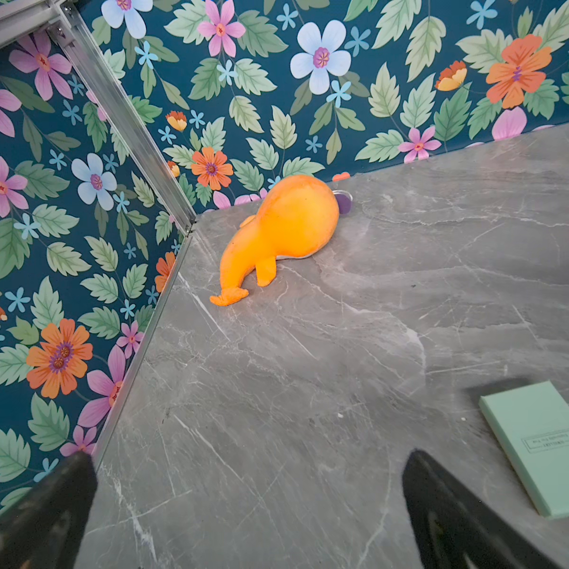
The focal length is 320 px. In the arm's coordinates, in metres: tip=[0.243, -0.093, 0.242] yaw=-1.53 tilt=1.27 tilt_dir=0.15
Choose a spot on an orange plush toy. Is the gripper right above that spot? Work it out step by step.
Orange plush toy: at (289, 230)
Spot straight below the gripper: (359, 564)
Offset right in the picture: about -0.008 m
Offset up in the picture: about 0.332 m
Picture right, in the arm's axes = (cos(yaw), sin(yaw)) = (cos(-1.53), sin(-1.53)) = (0.041, -0.999)
Picture up, in the arm's axes = (-sin(yaw), cos(yaw)) = (0.999, 0.041)
Move = offset right * picture right + offset up * picture up = -0.008 * (0.041, -0.999) + 0.332 * (0.999, 0.041) = (0.331, 0.022) m
Goal = tip + move = (0.243, -0.093) + (0.331, 0.022) = (0.574, -0.071) m
Length of the move = sqrt(0.331^2 + 0.022^2) = 0.332 m
Lined up (within 0.02 m)? 0.332 >= 0.02, so no
